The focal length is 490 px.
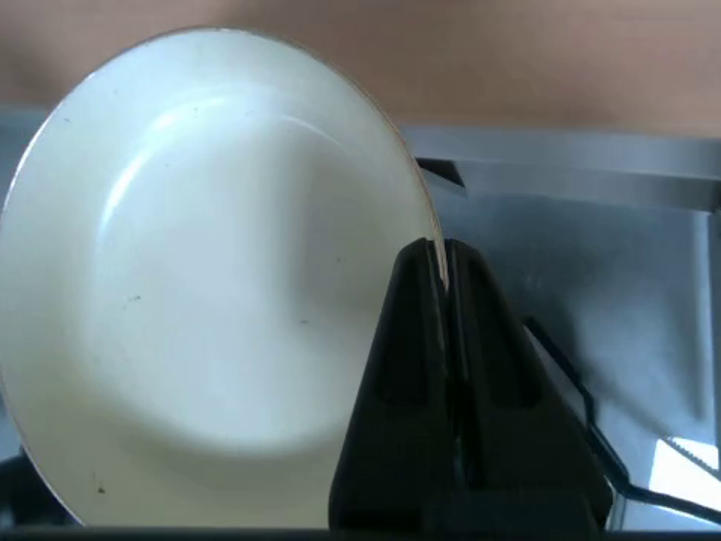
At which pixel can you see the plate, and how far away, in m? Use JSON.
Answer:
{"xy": [211, 257], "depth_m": 0.176}

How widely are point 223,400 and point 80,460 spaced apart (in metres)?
0.047

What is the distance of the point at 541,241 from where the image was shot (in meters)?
0.875

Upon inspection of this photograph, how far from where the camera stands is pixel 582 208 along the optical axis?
2.698 feet

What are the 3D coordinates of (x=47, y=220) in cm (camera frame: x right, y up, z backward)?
(-10.9, 1.8, -18.1)

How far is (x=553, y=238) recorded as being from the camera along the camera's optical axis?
33.96 inches

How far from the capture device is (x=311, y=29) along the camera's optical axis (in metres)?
0.241

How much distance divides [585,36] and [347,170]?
0.382 feet

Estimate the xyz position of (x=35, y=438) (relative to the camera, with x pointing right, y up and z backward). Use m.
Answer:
(-0.104, -0.054, -0.166)

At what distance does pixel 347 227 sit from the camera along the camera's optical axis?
0.158 meters

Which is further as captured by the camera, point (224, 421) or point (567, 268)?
point (567, 268)

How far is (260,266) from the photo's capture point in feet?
0.561

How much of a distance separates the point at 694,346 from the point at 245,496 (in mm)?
846

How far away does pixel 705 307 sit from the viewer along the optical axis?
750mm

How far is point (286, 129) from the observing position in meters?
0.161

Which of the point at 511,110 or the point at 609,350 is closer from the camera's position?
the point at 511,110

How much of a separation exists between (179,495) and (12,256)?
0.323ft
